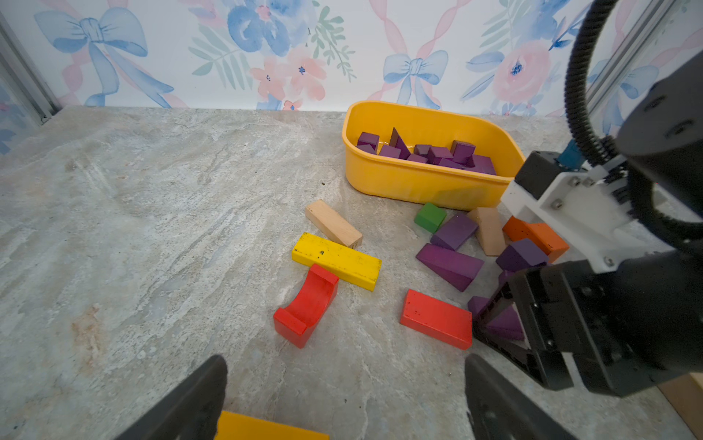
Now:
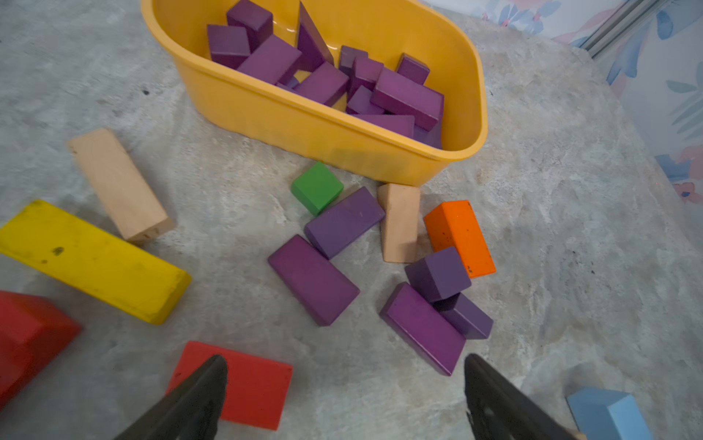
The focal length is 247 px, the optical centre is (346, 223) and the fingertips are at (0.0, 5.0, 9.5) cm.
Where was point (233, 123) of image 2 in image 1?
[376, 188]
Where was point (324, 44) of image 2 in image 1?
[406, 145]
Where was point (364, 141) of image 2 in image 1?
[457, 181]
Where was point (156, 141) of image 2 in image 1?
[336, 205]
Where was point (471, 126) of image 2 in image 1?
[518, 166]
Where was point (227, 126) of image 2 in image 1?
[371, 192]
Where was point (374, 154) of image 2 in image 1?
[464, 189]
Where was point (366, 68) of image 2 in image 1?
[437, 150]
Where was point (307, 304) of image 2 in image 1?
[451, 276]
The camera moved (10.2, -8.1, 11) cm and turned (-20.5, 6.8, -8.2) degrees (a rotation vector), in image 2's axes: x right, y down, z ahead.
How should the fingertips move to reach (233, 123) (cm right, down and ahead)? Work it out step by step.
Match in image 1: (376, 188)
Lens distortion: small
Without the rotation = (376, 188) rotated by (20.5, -6.8, 8.2) degrees = (360, 93)
Shift in x = 360 − 233 = 127 px
Pixels from centre = 360 − 346 = 14 px
Depth = (focal length × move right − pixels from centre × move ahead) ÷ shift = (247 × 10.2 − 14 × 11) ÷ 127 = (2519.4 − 154) ÷ 127 = 2365.4 ÷ 127 = 18.6 cm
Right of the camera ≈ -8.6 cm
Down from the camera ≈ -7.1 cm
From the fingertips = (right, down, depth) − fingertips = (-8.6, -7.1, 18.6) − (0.0, 5.0, 9.5) = (-8.6, -12.1, 9.1) cm
Between the fingers? no
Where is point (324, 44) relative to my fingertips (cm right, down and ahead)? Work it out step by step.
Match in image 1: (406, 145)
Lens distortion: small
Without the rotation = (406, 145) rotated by (20.5, -6.8, 8.2) degrees = (403, 44)
Shift in x = 403 − 324 = 79 px
Pixels from centre = 403 − 346 = 57 px
Depth = (focal length × move right − pixels from centre × move ahead) ÷ shift = (247 × 10.2 − 57 × 11) ÷ 79 = (2519.4 − 627) ÷ 79 = 1892.4 ÷ 79 = 24.0 cm
Right of the camera ≈ -2.1 cm
Down from the camera ≈ -16.3 cm
From the fingertips = (right, down, depth) − fingertips = (-2.1, -16.3, 24.0) − (0.0, 5.0, 9.5) = (-2.1, -21.3, 14.5) cm
Between the fingers? no
